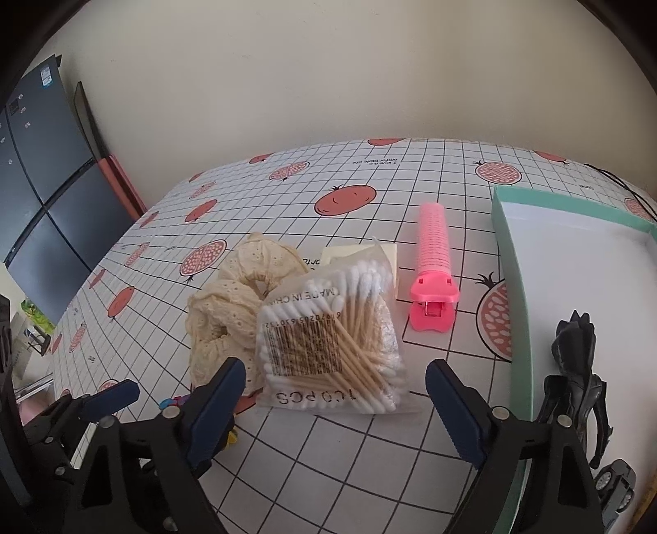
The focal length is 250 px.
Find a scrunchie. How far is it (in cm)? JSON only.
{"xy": [230, 304], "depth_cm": 13.2}
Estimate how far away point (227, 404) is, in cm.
8.3
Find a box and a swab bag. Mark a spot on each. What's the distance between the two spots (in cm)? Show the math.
Box: at (518, 288), depth: about 11.2 cm
Swab bag: at (329, 333), depth: about 10.6 cm
Difference across the image: about 10.5 cm
Depth difference = 11.2 - 10.6 = 0.6 cm
Straight-line distance = sqrt(difference across the image^2 + depth difference^2) = sqrt(10.5^2 + 0.6^2) = 10.5 cm
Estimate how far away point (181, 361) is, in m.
0.175
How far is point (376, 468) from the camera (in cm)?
9.8
